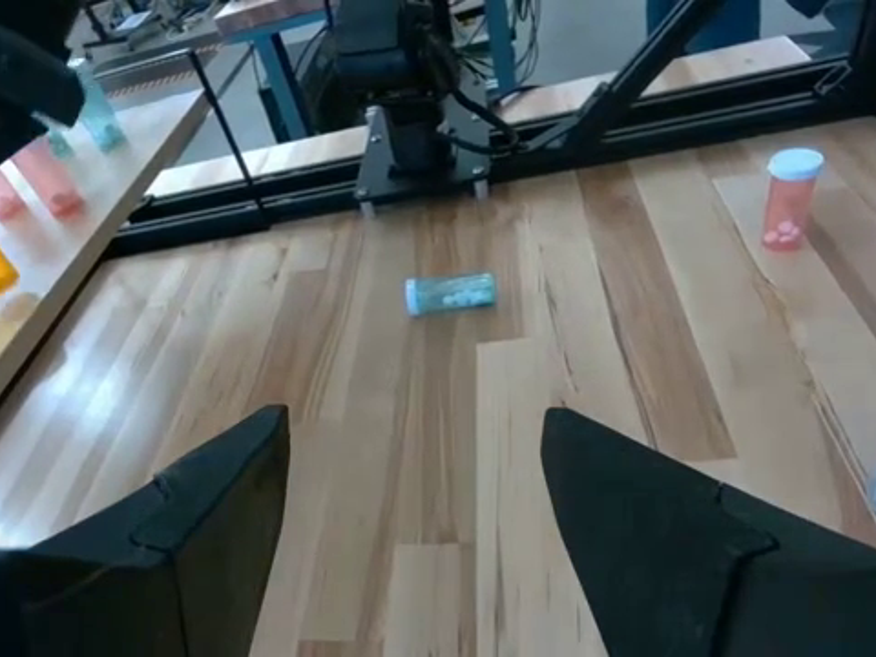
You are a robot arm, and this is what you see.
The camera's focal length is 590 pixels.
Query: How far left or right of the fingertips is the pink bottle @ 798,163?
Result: 25.3 centimetres to the right
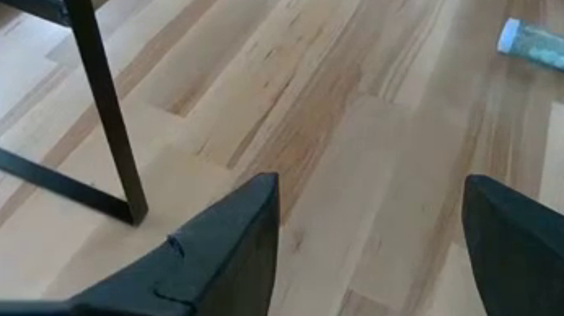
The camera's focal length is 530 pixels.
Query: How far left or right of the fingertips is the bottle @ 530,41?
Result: 13.9 centimetres to the right
